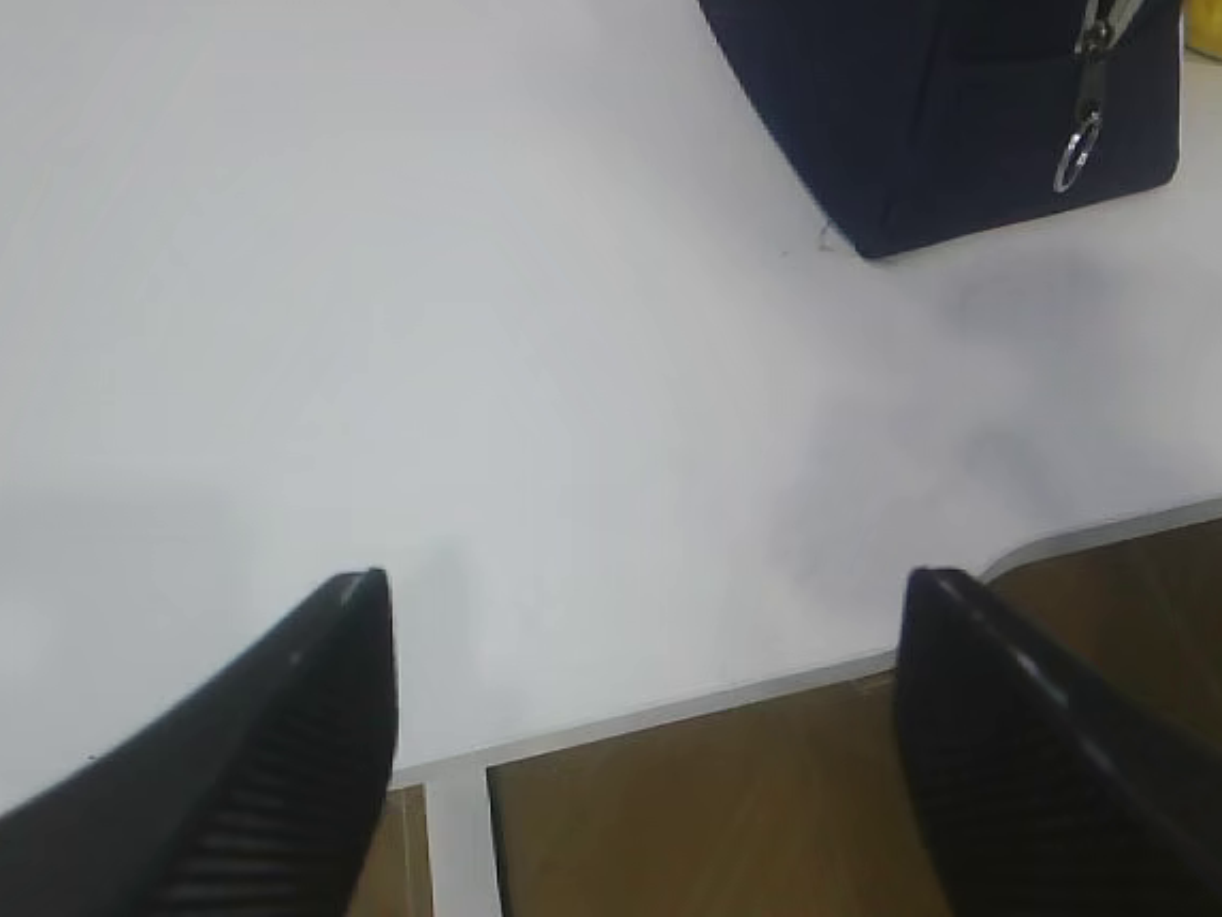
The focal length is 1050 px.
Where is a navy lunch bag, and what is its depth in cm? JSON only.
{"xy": [945, 67], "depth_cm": 34.8}
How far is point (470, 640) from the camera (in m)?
0.355
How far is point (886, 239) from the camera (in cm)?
41.5
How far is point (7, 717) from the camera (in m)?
0.354
